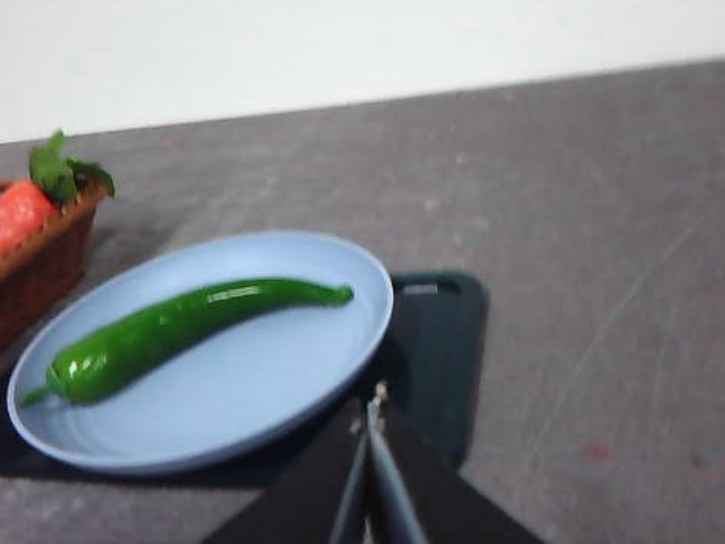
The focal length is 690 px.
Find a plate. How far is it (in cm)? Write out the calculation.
Pixel: (255, 378)
Edge pixels: (11, 418), (392, 291)
Size in the image = √((392 − 11)² + (418 − 291)²) = 402 px
Real size ≈ 19.2 cm
Depth = focal length × real size ÷ size in the image = 690 × 19.2 ÷ 402 = 33.0 cm
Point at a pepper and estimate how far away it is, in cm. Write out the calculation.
Pixel: (91, 369)
Edge pixels: (30, 389), (305, 281)
Size in the image = √((305 − 30)² + (389 − 281)²) = 295 px
Real size ≈ 15.2 cm
Depth = focal length × real size ÷ size in the image = 690 × 15.2 ÷ 295 = 35.6 cm
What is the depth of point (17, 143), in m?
0.832
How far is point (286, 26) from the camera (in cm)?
71.0
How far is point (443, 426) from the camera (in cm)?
30.6
